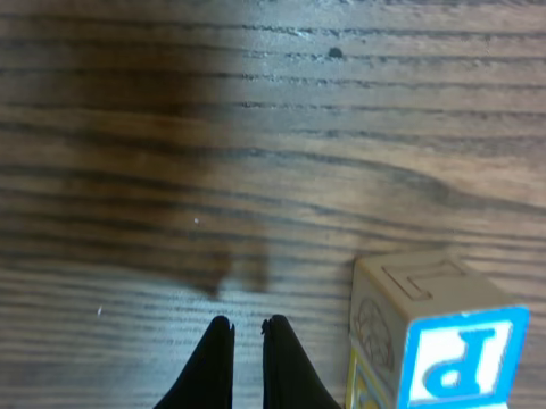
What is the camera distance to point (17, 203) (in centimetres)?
8.5

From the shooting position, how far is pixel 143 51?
0.08 metres

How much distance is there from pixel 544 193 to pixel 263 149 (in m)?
0.09

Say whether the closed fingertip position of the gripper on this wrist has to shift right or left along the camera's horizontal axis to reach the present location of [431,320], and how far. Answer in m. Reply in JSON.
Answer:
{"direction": "right", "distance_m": 0.044}

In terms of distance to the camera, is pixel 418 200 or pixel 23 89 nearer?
pixel 23 89

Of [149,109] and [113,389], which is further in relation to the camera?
[113,389]

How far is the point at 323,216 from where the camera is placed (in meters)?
0.10

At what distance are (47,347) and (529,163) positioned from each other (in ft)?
0.48

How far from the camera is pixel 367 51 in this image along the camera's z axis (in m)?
0.09

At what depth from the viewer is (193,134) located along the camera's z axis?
0.09 metres

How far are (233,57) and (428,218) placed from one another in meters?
0.07

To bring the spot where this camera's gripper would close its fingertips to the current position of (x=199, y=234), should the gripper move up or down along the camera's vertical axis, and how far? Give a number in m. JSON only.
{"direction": "up", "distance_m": 0.026}

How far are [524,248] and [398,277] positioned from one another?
51 millimetres

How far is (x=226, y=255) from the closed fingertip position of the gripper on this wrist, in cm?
2.1

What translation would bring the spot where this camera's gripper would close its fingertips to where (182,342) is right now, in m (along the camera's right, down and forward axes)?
(-0.019, 0.007, 0.013)

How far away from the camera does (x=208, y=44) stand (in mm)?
83

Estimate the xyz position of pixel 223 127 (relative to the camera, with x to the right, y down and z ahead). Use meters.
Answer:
(-0.012, -0.019, 0.090)

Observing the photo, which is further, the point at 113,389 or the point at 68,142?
the point at 113,389

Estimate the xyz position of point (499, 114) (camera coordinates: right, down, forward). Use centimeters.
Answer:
(6.1, -2.4, 10.3)

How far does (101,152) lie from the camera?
0.281 feet

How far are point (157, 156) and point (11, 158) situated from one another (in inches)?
1.33

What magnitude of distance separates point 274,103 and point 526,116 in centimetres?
7.0

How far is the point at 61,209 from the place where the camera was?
0.289 ft

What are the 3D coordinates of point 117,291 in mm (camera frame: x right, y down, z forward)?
(-43, 24, 98)

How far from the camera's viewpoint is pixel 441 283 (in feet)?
0.32
